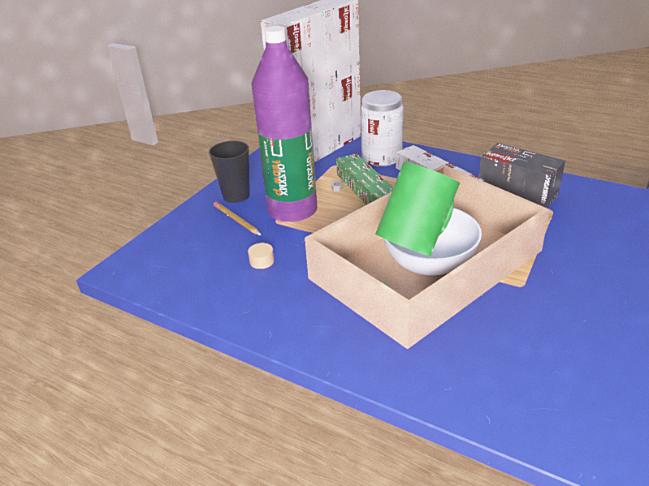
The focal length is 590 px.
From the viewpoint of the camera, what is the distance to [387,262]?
0.906 m

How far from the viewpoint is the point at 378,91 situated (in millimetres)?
1137

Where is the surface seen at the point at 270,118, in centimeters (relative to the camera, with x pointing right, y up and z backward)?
(-8.2, 19.1, -90.8)

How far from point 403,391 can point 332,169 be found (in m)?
0.557

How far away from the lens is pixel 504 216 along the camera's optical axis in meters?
0.934

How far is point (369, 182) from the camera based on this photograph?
104.0cm

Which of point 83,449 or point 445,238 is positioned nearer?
point 445,238

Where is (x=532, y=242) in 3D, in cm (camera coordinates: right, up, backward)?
(30.7, 0.1, -87.8)

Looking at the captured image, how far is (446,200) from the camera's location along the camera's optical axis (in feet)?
2.598

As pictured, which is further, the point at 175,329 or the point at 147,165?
the point at 147,165

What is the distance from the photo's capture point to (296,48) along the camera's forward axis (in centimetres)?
103.7

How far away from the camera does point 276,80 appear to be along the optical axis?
0.879 metres

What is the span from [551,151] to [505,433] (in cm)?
224.2

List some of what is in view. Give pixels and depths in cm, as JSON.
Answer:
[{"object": "bottle", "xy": [284, 131], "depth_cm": 91.8}, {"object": "box", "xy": [522, 173], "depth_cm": 98.8}, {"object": "cup", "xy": [231, 169], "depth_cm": 103.0}, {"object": "cap", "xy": [261, 255], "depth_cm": 90.6}]

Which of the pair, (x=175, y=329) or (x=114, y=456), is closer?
(x=175, y=329)

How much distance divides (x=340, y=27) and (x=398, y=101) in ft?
0.574

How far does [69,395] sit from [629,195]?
1472 millimetres

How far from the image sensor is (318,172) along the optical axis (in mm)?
1154
